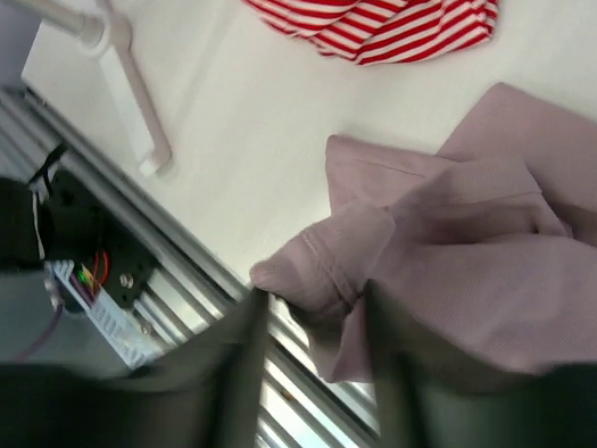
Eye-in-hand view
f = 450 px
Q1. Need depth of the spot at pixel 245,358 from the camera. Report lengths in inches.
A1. Roughly 3.6 inches.

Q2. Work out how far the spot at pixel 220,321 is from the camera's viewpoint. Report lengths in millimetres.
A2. Roughly 106 millimetres.

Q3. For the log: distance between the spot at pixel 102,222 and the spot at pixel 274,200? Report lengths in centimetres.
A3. Roughly 21.9 centimetres.

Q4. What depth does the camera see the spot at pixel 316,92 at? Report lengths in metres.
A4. Roughly 0.381 metres.

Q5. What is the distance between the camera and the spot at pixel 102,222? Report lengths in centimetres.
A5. Roughly 49.9 centimetres.

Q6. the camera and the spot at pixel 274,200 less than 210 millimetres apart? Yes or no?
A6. No.

